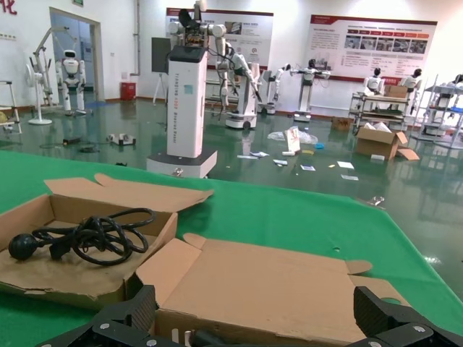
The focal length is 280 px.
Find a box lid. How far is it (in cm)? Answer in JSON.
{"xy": [118, 191], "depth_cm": 64.3}
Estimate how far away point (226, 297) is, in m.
0.329
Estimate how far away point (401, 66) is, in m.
5.929
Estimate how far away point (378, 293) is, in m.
0.402
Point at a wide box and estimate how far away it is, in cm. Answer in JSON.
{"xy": [378, 142], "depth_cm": 436.1}
